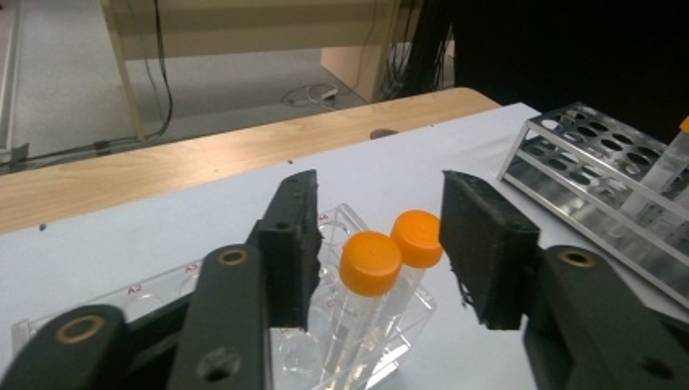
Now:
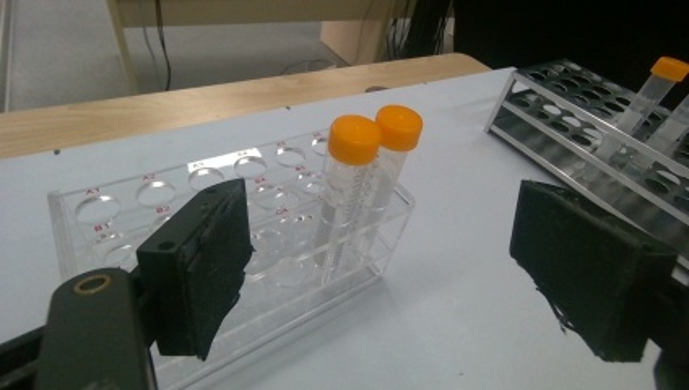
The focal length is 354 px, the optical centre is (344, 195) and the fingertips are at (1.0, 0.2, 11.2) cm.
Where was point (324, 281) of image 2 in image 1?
[334, 385]
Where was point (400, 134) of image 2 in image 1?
[421, 251]
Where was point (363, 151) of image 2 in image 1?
[381, 282]
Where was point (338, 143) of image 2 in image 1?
[353, 272]
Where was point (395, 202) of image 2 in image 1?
[415, 306]
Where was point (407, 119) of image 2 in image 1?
[428, 229]
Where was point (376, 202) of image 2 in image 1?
[393, 308]
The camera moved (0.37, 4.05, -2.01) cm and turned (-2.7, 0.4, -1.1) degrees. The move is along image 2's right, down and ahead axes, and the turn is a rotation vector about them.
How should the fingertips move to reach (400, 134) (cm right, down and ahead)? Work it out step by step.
Match in image 1: (421, 251)
Lens distortion: small
Corrected for the turn = (421, 251) rotated by (2.7, -0.4, 1.1) degrees = (417, 235)
Shift in y = 235 - 134 = 101 px
Pixels from centre = 235 - 195 = 40 px
Depth = (focal length * move down - pixels from centre * move ahead) / shift = (354 * 4.05 - 40 * (-2.01)) / 101 = (1433.7 - (-80.4)) / 101 = 1514.1 / 101 = 15.0 cm
Right of the camera = (x - centre x) * depth / focal length = (400 - 344) * 15.0 / 354 = 2.4 cm
Down from the camera = (y - centre y) * depth / focal length = (134 - 195) * 15.0 / 354 = -2.6 cm
Offset = (right, down, depth) - fingertips = (2.4, -2.6, 15.0) - (1.0, 0.2, 11.2) = (1.4, -2.8, 3.8) cm
Would the fingertips close on that exact spot? no
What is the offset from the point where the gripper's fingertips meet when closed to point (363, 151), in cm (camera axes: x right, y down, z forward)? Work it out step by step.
Match in image 1: (381, 282)
Lens distortion: small
Corrected for the turn = (381, 282) rotated by (2.7, -0.4, 1.1) degrees = (377, 265)
Shift in y = 265 - 151 = 114 px
Pixels from centre = 265 - 195 = 70 px
Depth = (focal length * move down - pixels from centre * move ahead) / shift = (354 * 4.05 - 70 * (-2.01)) / 114 = (1433.7 - (-140.7)) / 114 = 1574.4 / 114 = 13.8 cm
Right of the camera = (x - centre x) * depth / focal length = (363 - 344) * 13.8 / 354 = 0.7 cm
Down from the camera = (y - centre y) * depth / focal length = (151 - 195) * 13.8 / 354 = -1.7 cm
Offset = (right, down, depth) - fingertips = (0.7, -1.7, 13.8) - (1.0, 0.2, 11.2) = (-0.3, -1.9, 2.6) cm
Would the fingertips close on that exact spot? no
